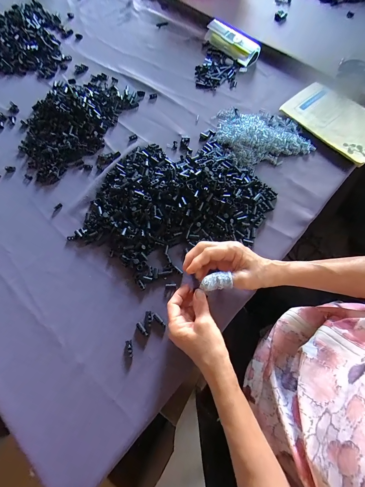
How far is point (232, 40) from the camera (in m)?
0.530
